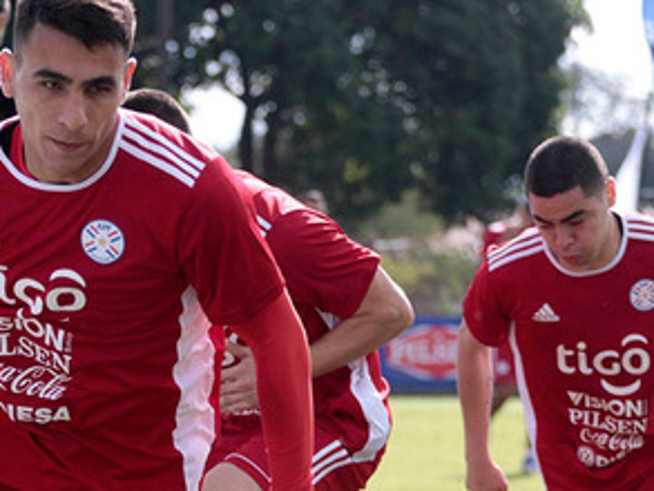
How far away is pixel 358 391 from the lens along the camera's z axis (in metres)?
11.5

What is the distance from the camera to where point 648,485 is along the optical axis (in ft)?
38.2

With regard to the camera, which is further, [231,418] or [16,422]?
[231,418]

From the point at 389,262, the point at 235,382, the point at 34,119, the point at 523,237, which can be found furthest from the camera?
the point at 389,262

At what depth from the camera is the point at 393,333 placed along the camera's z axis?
11.0 meters

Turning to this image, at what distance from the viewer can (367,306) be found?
1087 centimetres

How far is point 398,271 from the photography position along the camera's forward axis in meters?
75.4

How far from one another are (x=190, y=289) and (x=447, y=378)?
44162 millimetres

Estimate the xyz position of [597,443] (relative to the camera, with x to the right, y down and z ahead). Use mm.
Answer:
(930, 681, 11838)

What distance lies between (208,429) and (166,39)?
4993 centimetres

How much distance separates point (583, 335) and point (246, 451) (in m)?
1.44

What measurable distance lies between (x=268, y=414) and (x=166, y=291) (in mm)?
415

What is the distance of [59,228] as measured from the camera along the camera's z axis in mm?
7790

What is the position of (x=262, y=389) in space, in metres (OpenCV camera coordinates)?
(-0.15, 0.33, 7.82)

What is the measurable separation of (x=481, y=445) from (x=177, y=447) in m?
3.85

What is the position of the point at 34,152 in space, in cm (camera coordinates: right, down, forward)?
(-67, -21, 783)

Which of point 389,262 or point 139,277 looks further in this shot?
point 389,262

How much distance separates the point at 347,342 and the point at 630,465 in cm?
146

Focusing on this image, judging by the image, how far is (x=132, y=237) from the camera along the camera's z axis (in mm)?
7793

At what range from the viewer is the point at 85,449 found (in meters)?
8.31

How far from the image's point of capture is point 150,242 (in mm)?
7802

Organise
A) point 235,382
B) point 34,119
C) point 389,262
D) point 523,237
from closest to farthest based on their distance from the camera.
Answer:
point 34,119 < point 235,382 < point 523,237 < point 389,262
